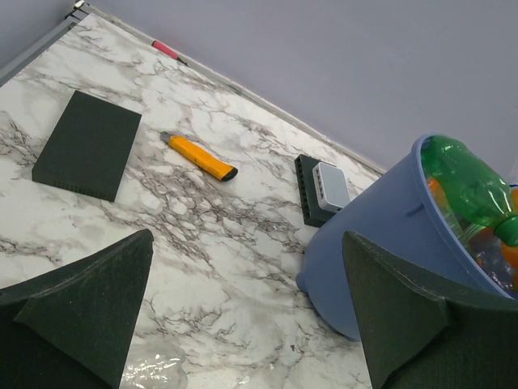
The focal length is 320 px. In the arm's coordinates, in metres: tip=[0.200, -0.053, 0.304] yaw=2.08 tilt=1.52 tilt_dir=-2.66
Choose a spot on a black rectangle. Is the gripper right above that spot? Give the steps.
Black rectangle: at (83, 157)
Where the gripper would land: (128, 351)
Error right in the picture ≈ -0.117 m
Error up in the picture ≈ 0.226 m
Picture right, in the arm's axes = (cos(yaw), sin(yaw)) = (cos(2.08), sin(2.08)) = (-0.487, 0.873)
Picture up, in the arm's axes = (-sin(yaw), cos(yaw)) = (-0.873, -0.487)
Move = error right * picture right + error up * picture up = -0.117 * (-0.487, 0.873) + 0.226 * (-0.873, -0.487) = (-0.140, -0.212) m
Target = tip + move = (0.200, -0.053) + (-0.140, -0.212) = (0.060, -0.265) m
Length of the move = sqrt((-0.140)^2 + (-0.212)^2) = 0.254 m
Lined up (within 0.02 m)? 0.254 >= 0.02, so no
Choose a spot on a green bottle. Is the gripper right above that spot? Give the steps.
Green bottle: at (477, 192)
Where the gripper would land: (128, 351)
Error right in the picture ≈ 0.278 m
Error up in the picture ≈ 0.132 m
Picture right, in the arm's axes = (cos(yaw), sin(yaw)) = (cos(2.08), sin(2.08)) = (-0.487, 0.873)
Picture up, in the arm's axes = (-sin(yaw), cos(yaw)) = (-0.873, -0.487)
Move = error right * picture right + error up * picture up = 0.278 * (-0.487, 0.873) + 0.132 * (-0.873, -0.487) = (-0.251, 0.178) m
Target = tip + move = (0.200, -0.053) + (-0.251, 0.178) = (-0.051, 0.125) m
Length of the move = sqrt((-0.251)^2 + 0.178^2) = 0.308 m
Lined up (within 0.02 m)? 0.308 >= 0.02, so no
